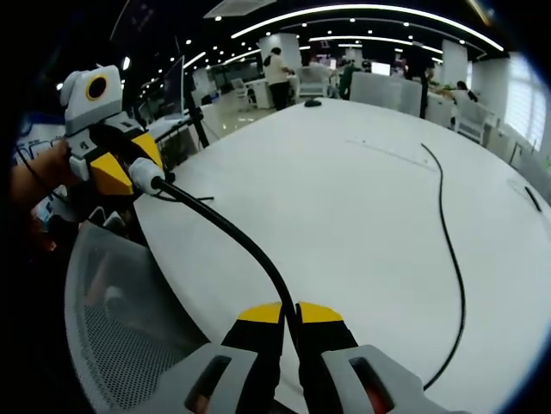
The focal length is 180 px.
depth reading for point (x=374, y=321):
17.9 centimeters
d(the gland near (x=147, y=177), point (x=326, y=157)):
43.2 centimeters
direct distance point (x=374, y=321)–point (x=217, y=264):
24.5 centimeters
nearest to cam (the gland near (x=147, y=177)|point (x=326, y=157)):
the gland near (x=147, y=177)
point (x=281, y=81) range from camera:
286.4 centimeters
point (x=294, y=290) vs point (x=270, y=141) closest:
point (x=294, y=290)
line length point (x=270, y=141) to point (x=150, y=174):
52.4 centimeters
